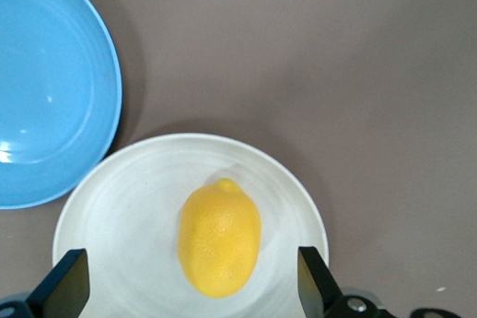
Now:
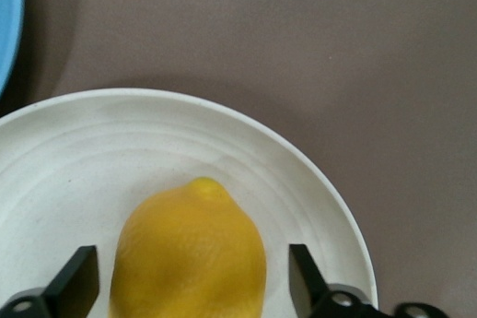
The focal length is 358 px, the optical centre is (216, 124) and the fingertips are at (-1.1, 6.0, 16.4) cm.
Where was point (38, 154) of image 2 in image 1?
[129, 170]
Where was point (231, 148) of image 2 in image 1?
[240, 160]
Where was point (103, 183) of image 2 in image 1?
[166, 183]
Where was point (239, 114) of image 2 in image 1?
[243, 143]
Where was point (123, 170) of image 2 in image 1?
[177, 175]
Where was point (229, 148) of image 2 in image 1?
[238, 160]
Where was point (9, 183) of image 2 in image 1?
[113, 187]
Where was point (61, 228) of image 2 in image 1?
[142, 210]
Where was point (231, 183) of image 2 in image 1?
[241, 179]
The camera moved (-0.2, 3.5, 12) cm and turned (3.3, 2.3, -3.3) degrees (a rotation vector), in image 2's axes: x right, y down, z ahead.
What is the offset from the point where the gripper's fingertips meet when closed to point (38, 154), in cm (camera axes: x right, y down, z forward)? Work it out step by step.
Same point in image 1: (129, 170)
Lens distortion: small
Without the rotation = (129, 170) rotated by (-3.3, -2.3, 3.3) degrees = (110, 186)
Parallax in x = 110 - 38 = 72 px
Pixels from centre = 110 - 216 = -106 px
Depth = (focal length * move right - pixels from centre * move ahead) / parallax = (358 * (-0.2) - (-106) * 12) / 72 = (-71.6 - (-1272)) / 72 = 1200.4 / 72 = 16.7 cm
Right of the camera = (x - centre x) * depth / focal length = (38 - 216) * 16.7 / 358 = -8.3 cm
Down from the camera = (y - centre y) * depth / focal length = (154 - 124) * 16.7 / 358 = 1.4 cm
From the fingertips = (right, down, depth) - fingertips = (-8.3, 1.4, 16.7) - (-1.1, 6.0, 16.4) = (-7.2, -4.6, 0.3) cm
Would the fingertips close on that exact spot? no
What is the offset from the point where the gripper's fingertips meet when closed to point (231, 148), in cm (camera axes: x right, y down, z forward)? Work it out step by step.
Same point in image 1: (240, 160)
Lens distortion: small
Without the rotation = (240, 160) rotated by (-3.3, -2.3, 3.3) degrees = (223, 182)
Parallax in y = 182 - 148 = 34 px
Pixels from centre = 182 - 124 = 58 px
Depth = (focal length * move down - pixels from centre * move ahead) / parallax = (358 * 3.5 - 58 * 12) / 34 = (1253 - 696) / 34 = 557 / 34 = 16.4 cm
Right of the camera = (x - centre x) * depth / focal length = (231 - 216) * 16.4 / 358 = 0.7 cm
Down from the camera = (y - centre y) * depth / focal length = (148 - 124) * 16.4 / 358 = 1.1 cm
From the fingertips = (right, down, depth) - fingertips = (0.7, 1.1, 16.4) - (-1.1, 6.0, 16.4) = (1.8, -4.9, 0.0) cm
Would the fingertips close on that exact spot? no
